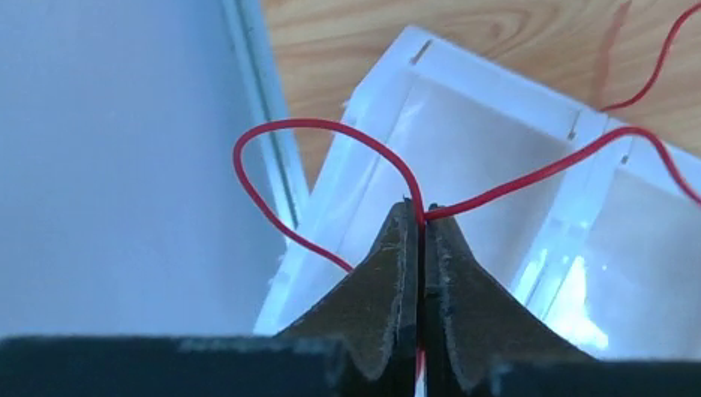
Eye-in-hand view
**How far does the camera sit from the spot at <165, 111> (cm)? Number only.**
36.5

**What's the depth to the spot at <198, 53> (cm)? Number only.**
40.7

**Can you measure the spot at <165, 111> to the spot at <617, 298> (cm)? Number only.**
28.1

**How much distance separates the camera from the spot at <661, 111> (cm)? Number only.**
35.0

**Depth estimate for the spot at <408, 113>, please. I need it in cm. Number only.**
39.1

**Estimate how far from the lens the spot at <676, 249> is. I need it in cm. Number only.**
36.2

